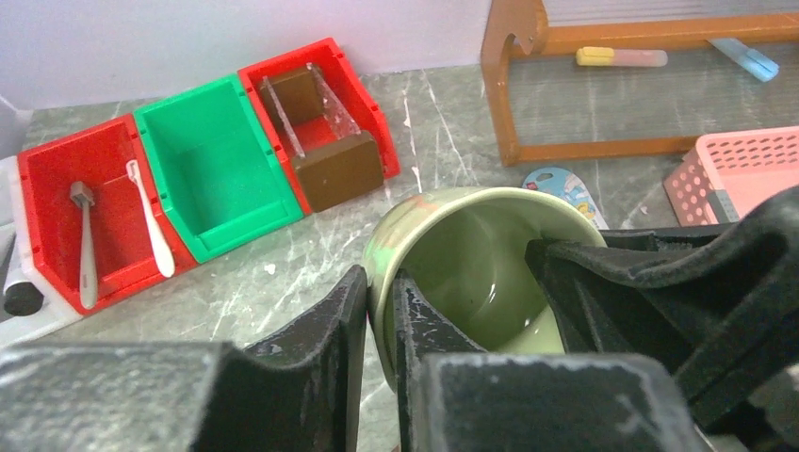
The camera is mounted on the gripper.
Compute the depth of the pale green ceramic mug located at <453, 235> in camera coordinates.
A: 36.9 cm
B: 19.3 cm
=> B
how far sideways is the pale green ceramic mug located at <453, 235> from the tool tip
A: 3.2 cm left
B: 3.2 cm right
=> B
